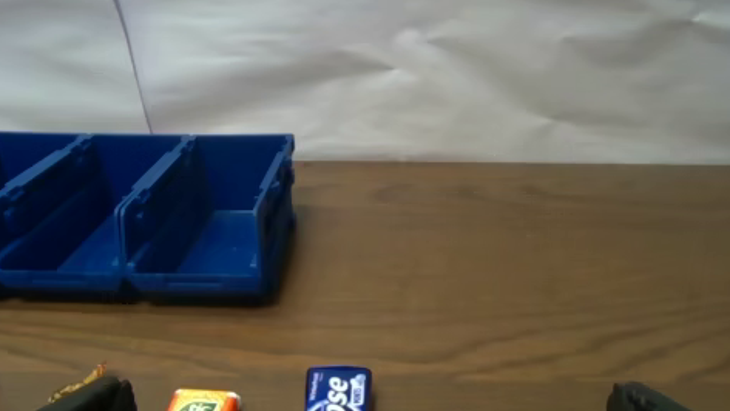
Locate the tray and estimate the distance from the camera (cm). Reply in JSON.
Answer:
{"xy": [101, 230], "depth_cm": 46.6}

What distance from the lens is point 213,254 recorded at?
43.5 centimetres

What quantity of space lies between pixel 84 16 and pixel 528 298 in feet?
1.696

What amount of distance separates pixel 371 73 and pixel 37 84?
0.372m

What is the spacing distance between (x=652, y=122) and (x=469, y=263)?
30.6cm

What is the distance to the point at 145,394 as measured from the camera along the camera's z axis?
0.306 metres

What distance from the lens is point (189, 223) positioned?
0.439 metres

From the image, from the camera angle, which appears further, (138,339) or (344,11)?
(344,11)

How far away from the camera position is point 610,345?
0.336 m

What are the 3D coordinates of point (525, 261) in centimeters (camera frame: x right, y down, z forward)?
(13.6, 4.8, 42.4)

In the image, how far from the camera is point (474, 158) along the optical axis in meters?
0.589

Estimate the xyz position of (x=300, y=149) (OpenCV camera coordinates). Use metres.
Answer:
(-0.075, -0.065, 0.595)

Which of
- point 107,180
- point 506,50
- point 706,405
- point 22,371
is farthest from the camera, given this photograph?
point 506,50

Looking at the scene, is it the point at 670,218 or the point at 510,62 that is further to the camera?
the point at 510,62

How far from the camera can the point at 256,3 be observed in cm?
51.6

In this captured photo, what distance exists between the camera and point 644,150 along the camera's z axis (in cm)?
57.9

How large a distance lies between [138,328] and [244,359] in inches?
3.51

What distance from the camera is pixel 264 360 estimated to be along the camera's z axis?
331 mm
